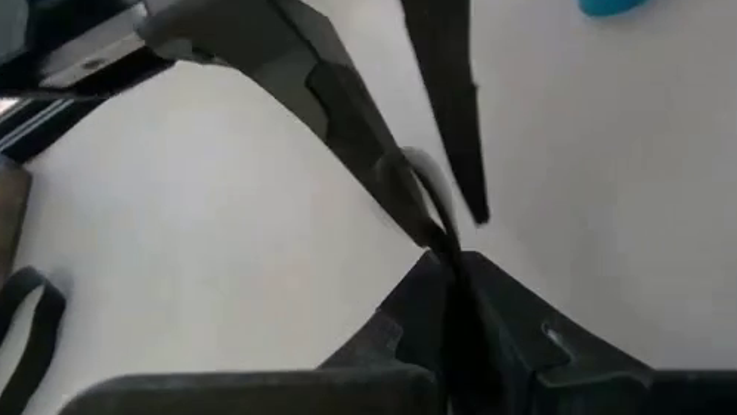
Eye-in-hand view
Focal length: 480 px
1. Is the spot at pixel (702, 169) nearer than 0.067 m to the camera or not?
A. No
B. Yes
A.
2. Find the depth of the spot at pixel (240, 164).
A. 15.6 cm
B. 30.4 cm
B.
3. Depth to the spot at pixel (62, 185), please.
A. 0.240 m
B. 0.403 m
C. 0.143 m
B.
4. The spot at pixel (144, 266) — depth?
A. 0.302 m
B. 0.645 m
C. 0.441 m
A.
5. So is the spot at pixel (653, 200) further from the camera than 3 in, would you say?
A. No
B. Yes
B.
